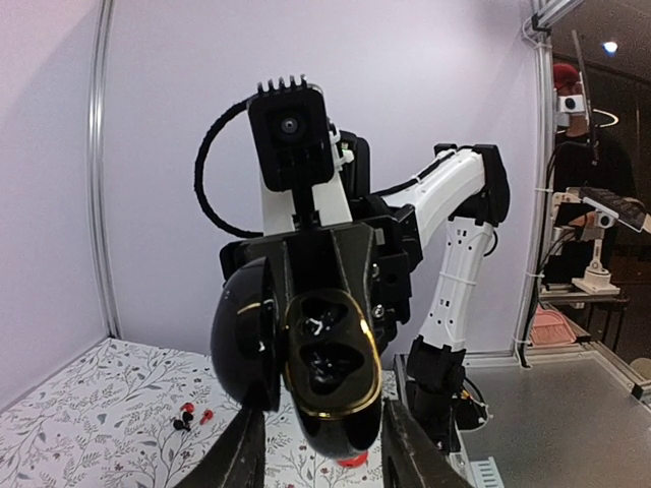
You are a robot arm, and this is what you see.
1. Quick one: depth of the earbuds at 189,415 (centimetres)?
50.0 cm
2. Farther one, the surface at 166,256 or the surface at 269,389?
The surface at 166,256
3. which is deeper the surface at 316,111 or the surface at 76,86
The surface at 76,86
